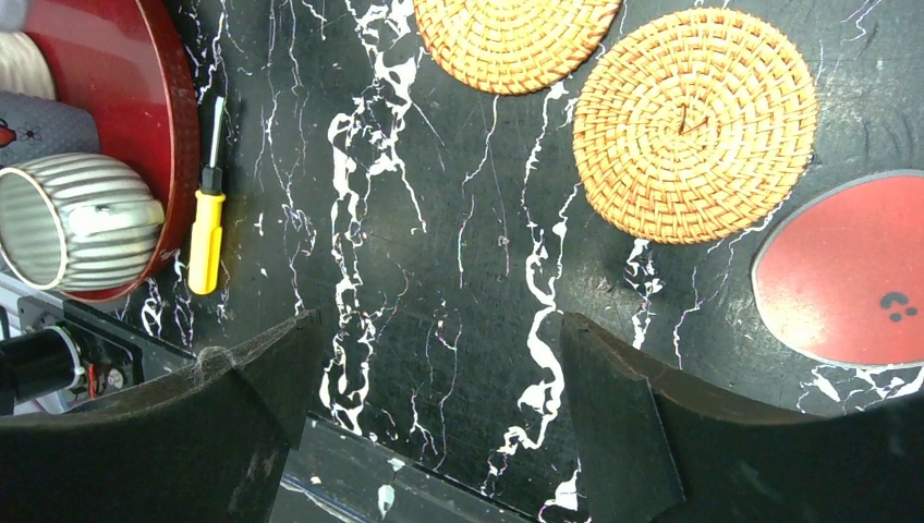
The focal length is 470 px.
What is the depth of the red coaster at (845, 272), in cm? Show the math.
Actual span: about 7.6 cm
Edge pixels: (837, 186), (837, 364)
Apparent span = 364 - 186 = 178 px
Distance = focal length * actual span / apparent span = 470 * 7.6 / 178 = 20.1 cm
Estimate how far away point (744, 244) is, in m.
0.210
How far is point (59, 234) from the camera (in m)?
0.301
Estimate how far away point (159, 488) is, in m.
0.069
